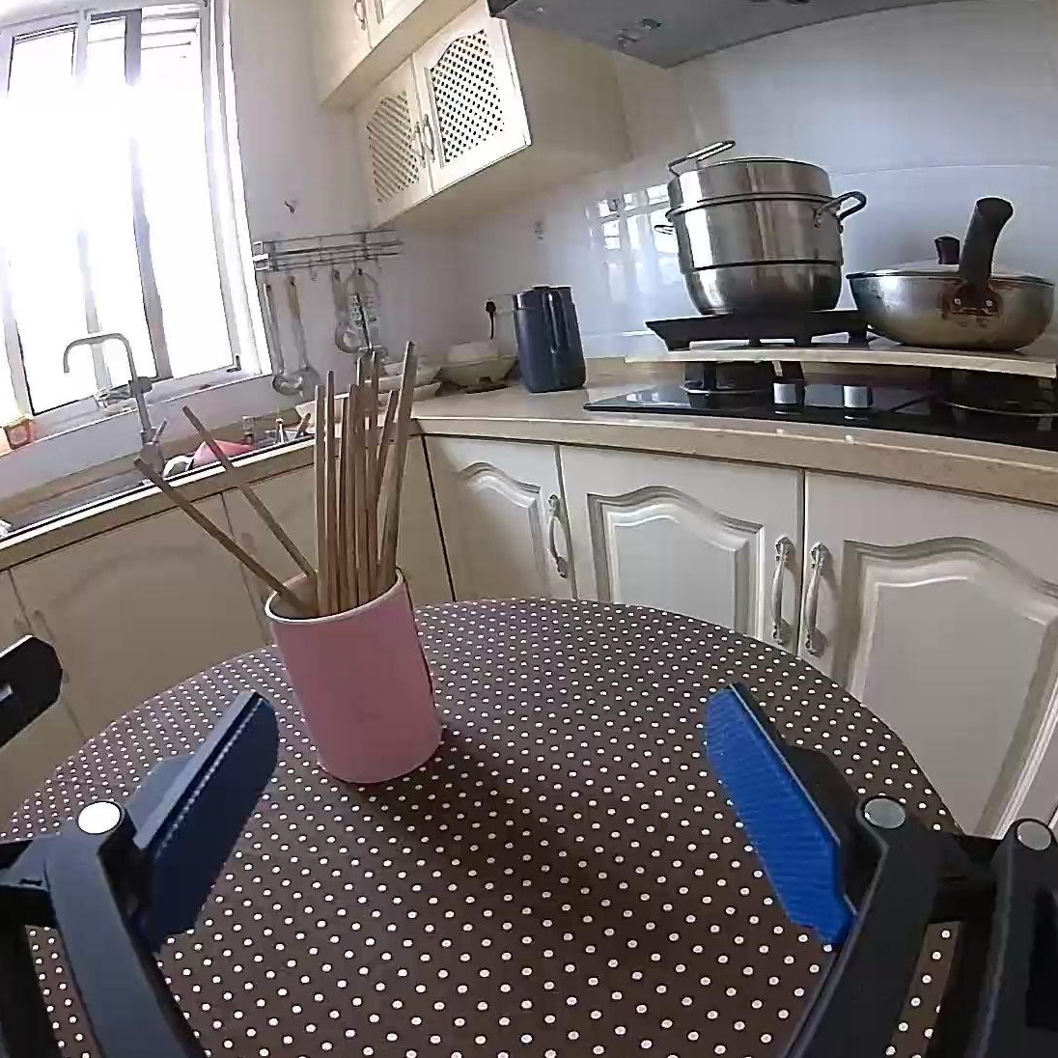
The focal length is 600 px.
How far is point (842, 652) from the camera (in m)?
0.618
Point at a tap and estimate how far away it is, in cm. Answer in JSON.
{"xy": [137, 387], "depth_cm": 123.1}
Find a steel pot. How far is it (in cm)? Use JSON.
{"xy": [759, 226], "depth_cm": 72.8}
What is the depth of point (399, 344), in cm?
178.3
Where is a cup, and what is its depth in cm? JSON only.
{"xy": [356, 670], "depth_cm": 30.5}
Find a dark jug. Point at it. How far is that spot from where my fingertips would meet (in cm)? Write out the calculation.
Where the fingertips would meet: at (497, 694), depth ≈ 12.9 cm
Dark jug: at (544, 313), depth ≈ 122.9 cm
Ahead = object depth − fingertip depth = 122.9 − 12.9 = 110.0 cm
Right of the fingertips ≈ 11.1 cm
Down from the fingertips ≈ -50.5 cm
Distance = √(ahead² + right² + down²) = √(110.0² + 11.1² + (-50.5)²) = 121.5 cm
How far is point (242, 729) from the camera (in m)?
0.091
